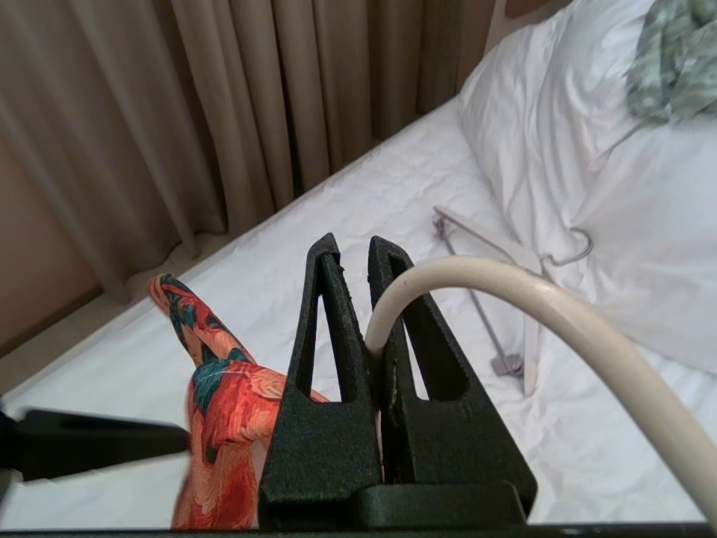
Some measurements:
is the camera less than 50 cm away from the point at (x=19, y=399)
nope

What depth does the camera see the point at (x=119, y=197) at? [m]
1.610 m or so.

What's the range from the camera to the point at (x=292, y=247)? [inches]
Roughly 41.0 in from the viewpoint.

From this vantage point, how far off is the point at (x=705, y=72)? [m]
Somewhere near 0.733 m.

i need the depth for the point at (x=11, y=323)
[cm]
Around 153.6 cm.

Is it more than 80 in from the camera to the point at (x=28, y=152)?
nope

